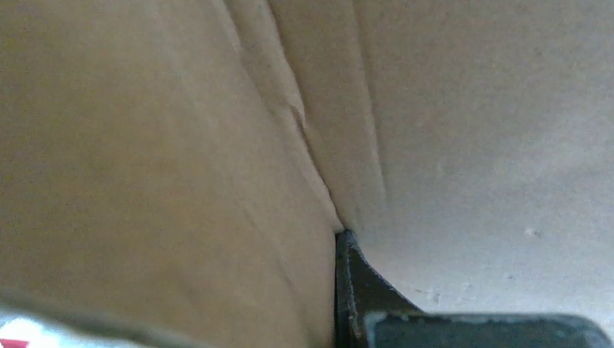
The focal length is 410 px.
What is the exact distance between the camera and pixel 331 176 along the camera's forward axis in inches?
4.89

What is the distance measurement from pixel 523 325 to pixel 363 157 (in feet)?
0.297

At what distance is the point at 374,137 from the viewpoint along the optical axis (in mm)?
116

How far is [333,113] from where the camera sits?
11.3 cm

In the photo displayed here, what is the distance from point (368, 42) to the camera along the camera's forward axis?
3.90 inches

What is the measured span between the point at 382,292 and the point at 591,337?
58mm

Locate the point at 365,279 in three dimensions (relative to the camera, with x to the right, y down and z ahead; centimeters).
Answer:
(1.4, 2.5, 9.4)

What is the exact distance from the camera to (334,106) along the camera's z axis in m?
0.111

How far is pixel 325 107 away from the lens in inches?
4.41

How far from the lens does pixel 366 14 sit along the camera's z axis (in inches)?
3.73

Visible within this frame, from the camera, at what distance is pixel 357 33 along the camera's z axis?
3.86 inches

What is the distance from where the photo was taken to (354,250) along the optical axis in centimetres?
11.8

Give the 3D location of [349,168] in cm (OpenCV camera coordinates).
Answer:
(1.3, -0.1, 12.3)

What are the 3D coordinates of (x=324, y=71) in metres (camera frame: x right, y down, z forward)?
(0.005, -0.026, 0.106)
